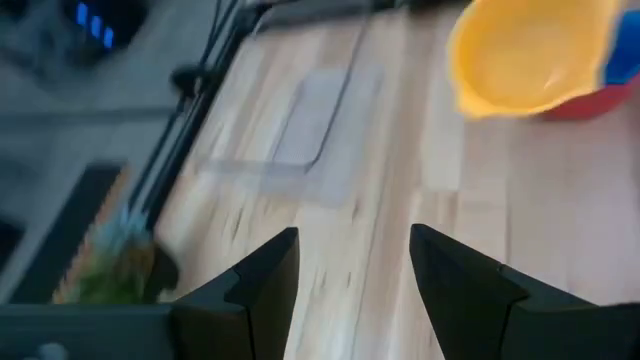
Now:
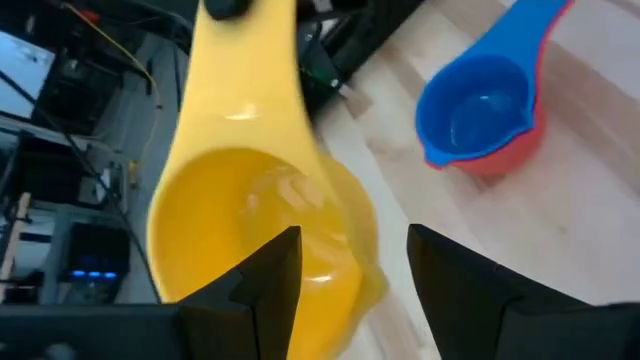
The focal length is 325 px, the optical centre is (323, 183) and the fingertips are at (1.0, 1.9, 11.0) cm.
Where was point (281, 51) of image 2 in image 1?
out of view
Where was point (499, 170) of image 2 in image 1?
[565, 119]
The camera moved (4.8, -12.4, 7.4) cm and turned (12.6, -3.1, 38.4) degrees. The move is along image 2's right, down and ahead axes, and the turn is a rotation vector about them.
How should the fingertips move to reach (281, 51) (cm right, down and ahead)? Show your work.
Same point in image 1: out of view, so can't triangulate
Depth ≈ 9.6 cm
Right of the camera = (x - centre x) · depth / focal length = (281 - 323) · 9.6 / 325 = -1.2 cm
Down from the camera = (y - centre y) · depth / focal length = (51 - 183) · 9.6 / 325 = -3.9 cm
Offset = (right, down, depth) - fingertips = (-1.2, -3.9, 9.6) - (1.0, 1.9, 11.0) = (-2.2, -5.8, -1.4) cm
If I closed now, would that point be between the fingertips? no
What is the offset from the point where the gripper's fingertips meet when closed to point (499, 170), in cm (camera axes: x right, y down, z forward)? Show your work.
Same point in image 1: (565, 119)
Lens distortion: small
Corrected for the turn = (565, 119) rotated by (-12.6, 3.1, -38.4) degrees = (506, 49)
Parallax in y = 49 - 170 = -121 px
Pixels from centre = 49 - 183 = -134 px
Depth = (focal length · move down - pixels from centre · move ahead) / parallax = (325 · (-12.4) - (-134) · 7.4) / (-121) = (-4030 - (-991.6)) / (-121) = -3038.4 / (-121) = 25.1 cm
Right of the camera = (x - centre x) · depth / focal length = (499 - 323) · 25.1 / 325 = 13.6 cm
Down from the camera = (y - centre y) · depth / focal length = (170 - 183) · 25.1 / 325 = -1.0 cm
Offset = (right, down, depth) - fingertips = (13.6, -1.0, 25.1) - (1.0, 1.9, 11.0) = (12.6, -2.9, 14.1) cm
If I closed now, would that point be between the fingertips? no
